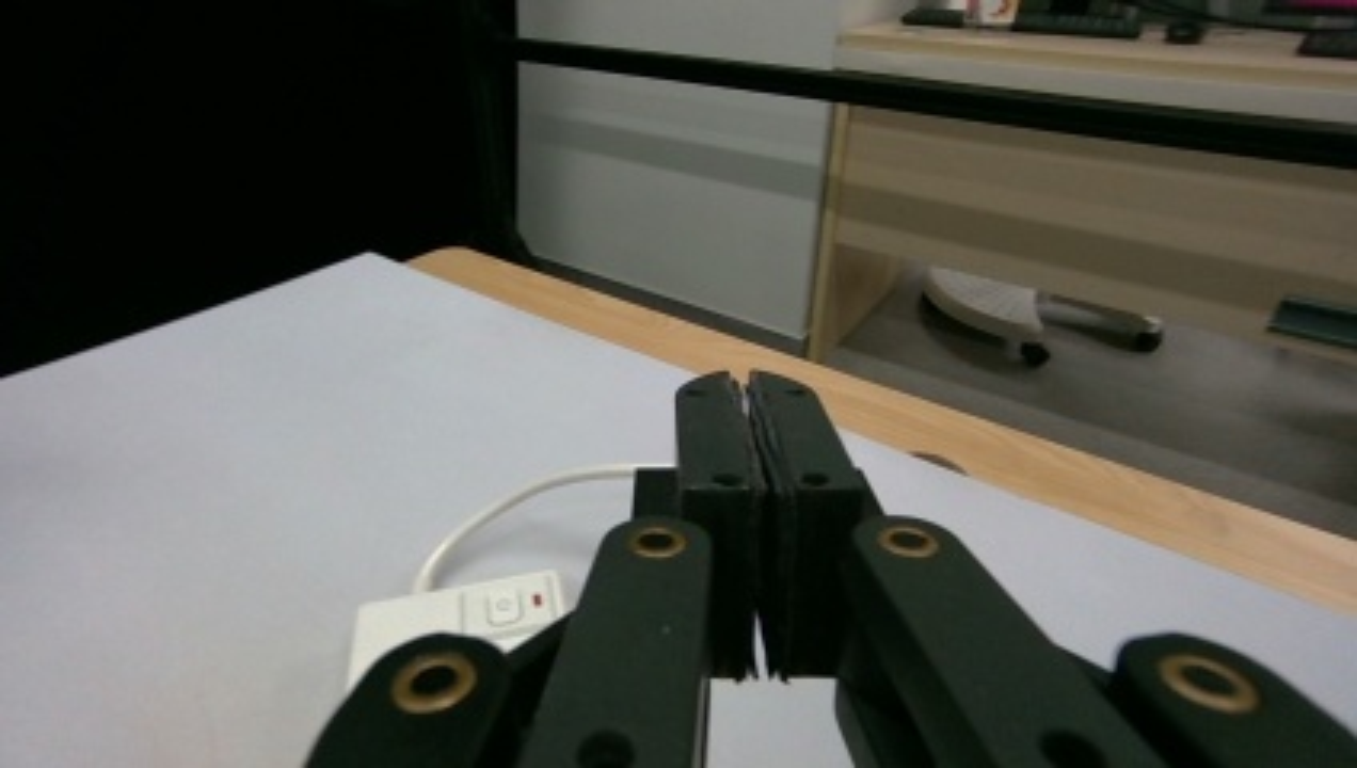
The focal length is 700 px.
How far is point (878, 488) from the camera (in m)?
0.390
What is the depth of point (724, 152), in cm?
152.9
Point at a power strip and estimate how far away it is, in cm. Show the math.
Pixel: (500, 609)
Endpoints: (354, 646), (560, 599)
Apparent size = √((560 − 354)² + (646 − 599)²) = 211 px
Physical size ≈ 8.2 cm
Depth = focal length × physical size ÷ apparent size = 700 × 8.2 ÷ 211 = 27.2 cm
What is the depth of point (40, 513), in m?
0.370
